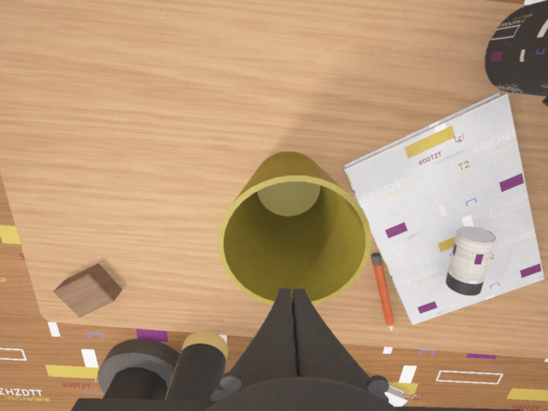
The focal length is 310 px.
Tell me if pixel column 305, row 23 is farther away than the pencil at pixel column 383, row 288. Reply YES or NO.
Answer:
NO
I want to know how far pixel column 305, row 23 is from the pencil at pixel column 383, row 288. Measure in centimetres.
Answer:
Straight line: 22.5 centimetres.
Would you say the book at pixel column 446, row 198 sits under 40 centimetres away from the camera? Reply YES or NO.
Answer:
YES
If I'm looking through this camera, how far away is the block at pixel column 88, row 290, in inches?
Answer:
About 10.7 inches.
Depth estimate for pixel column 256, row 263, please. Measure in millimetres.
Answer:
The depth is 195 millimetres.
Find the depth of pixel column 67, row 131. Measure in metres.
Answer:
0.233 metres or so.
